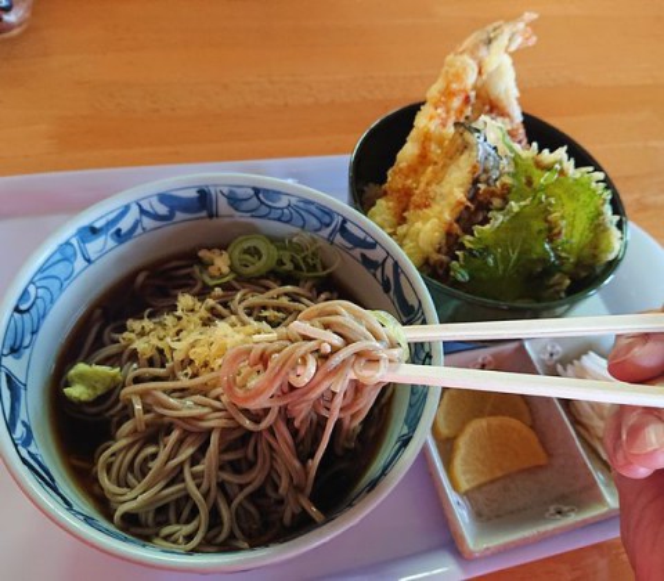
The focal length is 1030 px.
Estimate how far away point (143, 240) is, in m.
0.452
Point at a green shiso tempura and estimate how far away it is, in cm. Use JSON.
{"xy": [537, 226], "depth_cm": 47.8}
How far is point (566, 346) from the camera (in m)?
0.507
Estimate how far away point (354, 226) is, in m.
0.439
